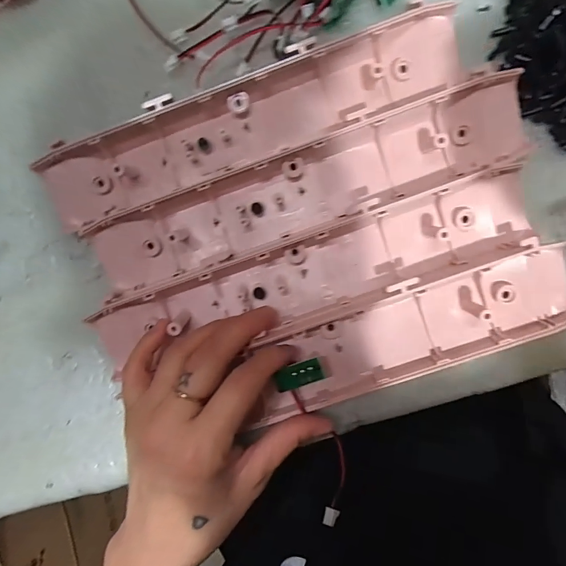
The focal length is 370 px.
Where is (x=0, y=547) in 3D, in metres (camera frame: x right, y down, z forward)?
(-0.473, 0.443, 0.626)

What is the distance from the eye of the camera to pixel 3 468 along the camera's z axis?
0.879ft

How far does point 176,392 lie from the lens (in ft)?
0.631

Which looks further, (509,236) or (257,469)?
(509,236)

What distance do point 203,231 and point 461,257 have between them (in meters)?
0.165

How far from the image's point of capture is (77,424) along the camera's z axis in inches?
10.01

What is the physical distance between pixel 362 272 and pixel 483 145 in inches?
4.27

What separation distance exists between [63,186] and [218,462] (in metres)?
0.199

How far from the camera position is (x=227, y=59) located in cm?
25.2

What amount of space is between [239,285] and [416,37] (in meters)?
0.190

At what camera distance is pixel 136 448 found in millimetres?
197

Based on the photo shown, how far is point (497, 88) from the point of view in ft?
0.732

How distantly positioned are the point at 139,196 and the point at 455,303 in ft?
0.712

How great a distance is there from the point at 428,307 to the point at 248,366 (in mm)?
119

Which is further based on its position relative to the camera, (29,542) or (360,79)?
(29,542)

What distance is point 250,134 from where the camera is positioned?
0.248 metres

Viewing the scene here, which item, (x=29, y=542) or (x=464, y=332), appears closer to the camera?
(x=464, y=332)

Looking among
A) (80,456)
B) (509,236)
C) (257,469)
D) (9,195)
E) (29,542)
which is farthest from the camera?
(29,542)

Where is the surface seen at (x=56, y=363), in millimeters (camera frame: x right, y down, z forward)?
(-156, 55, 256)

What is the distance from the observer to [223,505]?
0.190 meters

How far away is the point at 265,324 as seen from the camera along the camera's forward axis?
22.7 centimetres

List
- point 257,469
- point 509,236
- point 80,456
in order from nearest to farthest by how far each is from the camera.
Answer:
point 257,469
point 509,236
point 80,456

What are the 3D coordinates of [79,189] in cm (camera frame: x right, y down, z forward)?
(-13.5, -6.2, 24.8)
